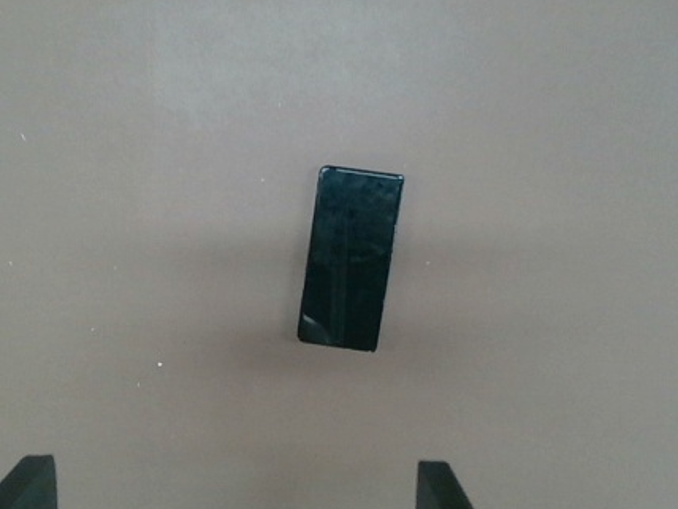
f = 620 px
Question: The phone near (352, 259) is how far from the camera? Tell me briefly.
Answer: 53.7 centimetres or so.

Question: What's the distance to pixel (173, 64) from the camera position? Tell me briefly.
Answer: The camera is 50.4 centimetres from pixel (173, 64).

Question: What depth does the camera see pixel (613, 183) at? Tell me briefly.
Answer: It's roughly 54.3 centimetres from the lens.

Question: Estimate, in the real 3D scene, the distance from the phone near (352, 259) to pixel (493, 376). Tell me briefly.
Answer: About 17.1 centimetres.

